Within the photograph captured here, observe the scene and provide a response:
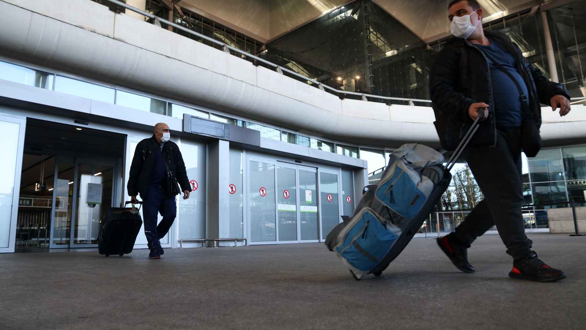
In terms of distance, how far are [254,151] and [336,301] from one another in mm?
11831

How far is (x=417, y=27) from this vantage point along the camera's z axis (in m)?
24.2

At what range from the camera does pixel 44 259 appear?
5.77m

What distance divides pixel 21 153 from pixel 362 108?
12276 millimetres

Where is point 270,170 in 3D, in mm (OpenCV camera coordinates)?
(-758, 191, 13828)

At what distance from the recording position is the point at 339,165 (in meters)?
16.7

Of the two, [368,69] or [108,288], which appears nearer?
[108,288]

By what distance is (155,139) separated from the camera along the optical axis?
583 centimetres

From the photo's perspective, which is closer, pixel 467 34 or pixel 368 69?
pixel 467 34

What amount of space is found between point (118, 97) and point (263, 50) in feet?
47.3

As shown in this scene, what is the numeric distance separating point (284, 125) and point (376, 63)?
27.4 ft

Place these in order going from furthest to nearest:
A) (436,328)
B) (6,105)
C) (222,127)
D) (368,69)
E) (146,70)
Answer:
(368,69) → (222,127) → (146,70) → (6,105) → (436,328)

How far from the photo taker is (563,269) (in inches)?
107

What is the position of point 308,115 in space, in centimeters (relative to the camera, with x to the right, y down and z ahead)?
(56, -176, 1458)

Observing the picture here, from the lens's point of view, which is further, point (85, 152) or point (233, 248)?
point (85, 152)

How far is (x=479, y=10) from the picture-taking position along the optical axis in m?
2.78

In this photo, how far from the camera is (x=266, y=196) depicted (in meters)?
13.4

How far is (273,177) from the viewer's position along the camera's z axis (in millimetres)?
13875

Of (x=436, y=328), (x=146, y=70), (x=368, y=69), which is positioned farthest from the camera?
(x=368, y=69)

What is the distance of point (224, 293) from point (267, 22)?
22.6 m

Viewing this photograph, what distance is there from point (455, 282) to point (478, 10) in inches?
70.7

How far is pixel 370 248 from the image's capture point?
92.2 inches

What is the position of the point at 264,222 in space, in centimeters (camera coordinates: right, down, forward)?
(-91, 185, 1322)
